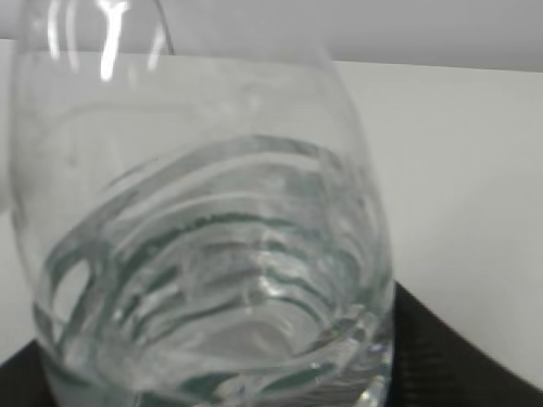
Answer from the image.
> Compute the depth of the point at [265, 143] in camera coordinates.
~336 mm
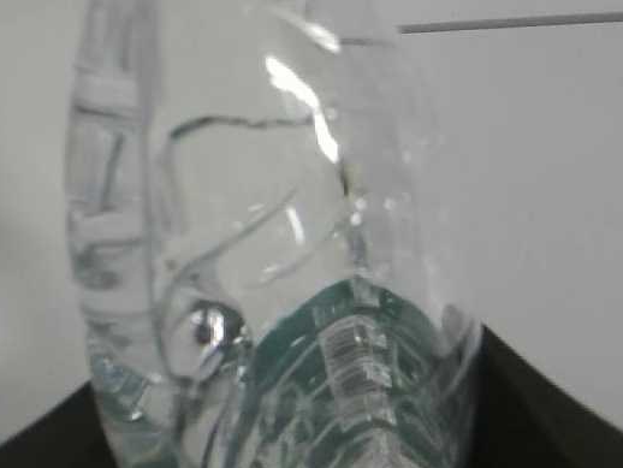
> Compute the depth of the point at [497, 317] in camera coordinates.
~316 mm
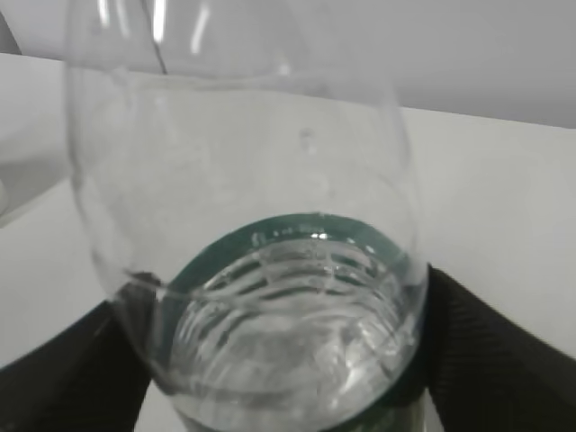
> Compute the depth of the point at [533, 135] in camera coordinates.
~272 mm
